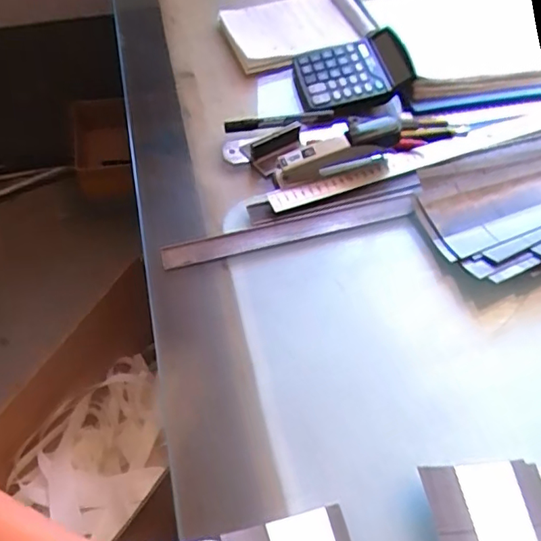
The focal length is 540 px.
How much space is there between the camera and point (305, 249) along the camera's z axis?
1.964ft

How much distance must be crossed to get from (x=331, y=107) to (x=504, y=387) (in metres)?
0.431

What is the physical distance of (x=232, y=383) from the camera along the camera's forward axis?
0.511 m

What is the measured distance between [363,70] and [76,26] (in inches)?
43.92

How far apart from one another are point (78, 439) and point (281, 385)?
23.66 inches

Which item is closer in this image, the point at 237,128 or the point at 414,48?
the point at 237,128

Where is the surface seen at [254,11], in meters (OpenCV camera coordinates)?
(-0.027, -0.446, 0.934)

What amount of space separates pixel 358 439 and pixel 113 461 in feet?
2.035

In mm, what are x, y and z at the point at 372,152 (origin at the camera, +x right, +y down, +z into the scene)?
(124, -144, 661)

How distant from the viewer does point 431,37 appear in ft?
3.446

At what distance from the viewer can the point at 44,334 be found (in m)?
1.530

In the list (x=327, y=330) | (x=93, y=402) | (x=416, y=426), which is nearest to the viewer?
(x=416, y=426)

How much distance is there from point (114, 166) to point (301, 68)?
927 mm

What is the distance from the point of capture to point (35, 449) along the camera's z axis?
2.990 feet

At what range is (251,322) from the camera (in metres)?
0.537

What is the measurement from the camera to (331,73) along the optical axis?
779 millimetres

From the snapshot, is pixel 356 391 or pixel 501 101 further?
pixel 501 101

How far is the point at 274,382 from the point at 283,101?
0.482m

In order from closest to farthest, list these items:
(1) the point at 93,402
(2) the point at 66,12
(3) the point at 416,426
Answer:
(3) the point at 416,426
(1) the point at 93,402
(2) the point at 66,12

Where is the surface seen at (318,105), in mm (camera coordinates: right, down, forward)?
(65, -226, 743)

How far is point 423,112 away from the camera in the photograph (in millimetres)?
758

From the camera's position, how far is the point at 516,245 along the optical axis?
0.585 metres
